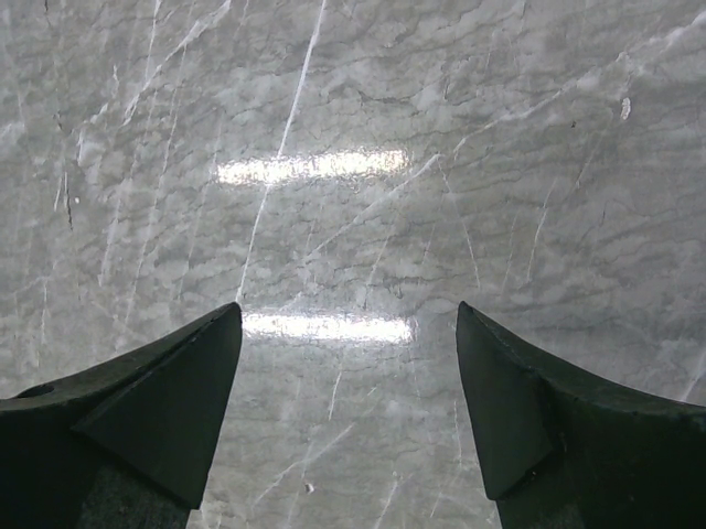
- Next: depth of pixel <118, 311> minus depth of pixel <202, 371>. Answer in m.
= 0.181
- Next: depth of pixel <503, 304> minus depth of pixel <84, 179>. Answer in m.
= -0.077
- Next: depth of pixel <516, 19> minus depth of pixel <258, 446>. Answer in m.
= -0.074
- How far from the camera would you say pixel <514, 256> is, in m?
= 0.208
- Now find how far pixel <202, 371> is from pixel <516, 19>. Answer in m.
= 0.198
